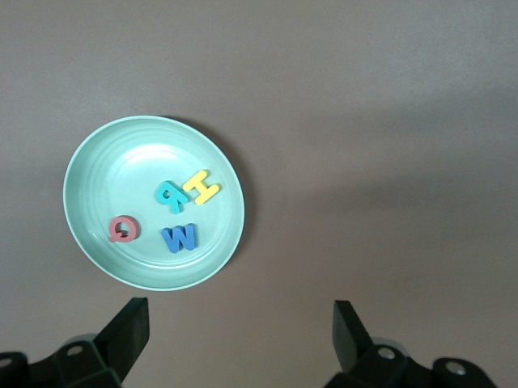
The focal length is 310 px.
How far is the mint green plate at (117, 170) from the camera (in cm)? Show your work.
True size ≈ 19.8 cm
Edge pixels: (75, 151), (232, 255)
Apparent size = sqrt((232 - 75)^2 + (255 - 151)^2) = 188 px
Distance from the camera = focal length * true size / apparent size = 310 * 19.8 / 188 = 32.6 cm
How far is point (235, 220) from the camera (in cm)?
35.1
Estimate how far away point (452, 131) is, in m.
0.340
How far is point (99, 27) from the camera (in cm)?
31.8
